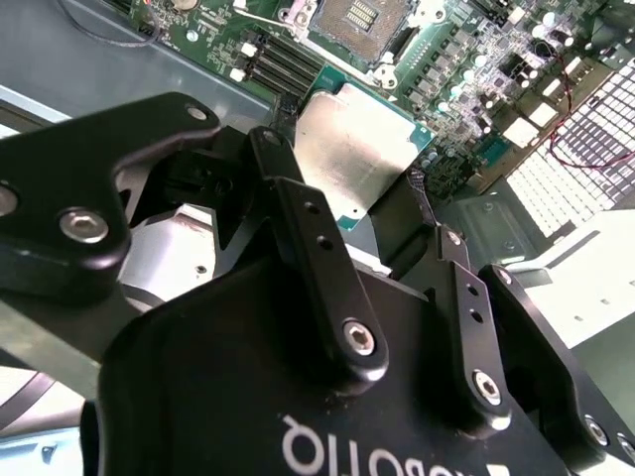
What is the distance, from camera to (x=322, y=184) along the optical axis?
0.155 m

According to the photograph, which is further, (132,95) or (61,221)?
(132,95)

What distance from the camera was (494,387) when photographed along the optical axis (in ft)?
0.255

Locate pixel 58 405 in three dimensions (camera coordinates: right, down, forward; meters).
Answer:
(-0.186, 0.122, 0.280)

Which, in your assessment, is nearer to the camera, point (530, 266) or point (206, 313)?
point (206, 313)

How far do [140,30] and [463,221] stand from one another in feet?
0.935

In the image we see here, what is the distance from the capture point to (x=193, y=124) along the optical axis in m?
0.101

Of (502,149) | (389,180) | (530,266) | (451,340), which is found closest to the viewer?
(451,340)

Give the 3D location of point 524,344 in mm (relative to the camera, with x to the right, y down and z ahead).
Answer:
(58, 30, 108)

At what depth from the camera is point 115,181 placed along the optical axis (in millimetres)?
76

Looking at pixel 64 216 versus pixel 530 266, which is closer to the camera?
pixel 64 216

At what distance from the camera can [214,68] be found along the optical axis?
11.84 inches

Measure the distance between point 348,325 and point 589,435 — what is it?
0.064m

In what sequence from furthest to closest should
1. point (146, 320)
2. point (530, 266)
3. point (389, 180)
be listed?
point (530, 266)
point (389, 180)
point (146, 320)

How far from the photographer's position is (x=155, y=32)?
0.911 ft

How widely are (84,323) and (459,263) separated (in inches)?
3.83

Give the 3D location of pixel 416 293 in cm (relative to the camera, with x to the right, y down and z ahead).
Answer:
(2.6, 1.4, 10.1)

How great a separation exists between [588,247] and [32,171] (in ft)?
0.915

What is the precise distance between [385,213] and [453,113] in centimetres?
20.8

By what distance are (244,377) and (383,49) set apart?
287mm

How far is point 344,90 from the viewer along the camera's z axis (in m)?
0.136

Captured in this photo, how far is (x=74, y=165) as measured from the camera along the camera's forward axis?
2.84 inches

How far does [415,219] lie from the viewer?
0.141 m
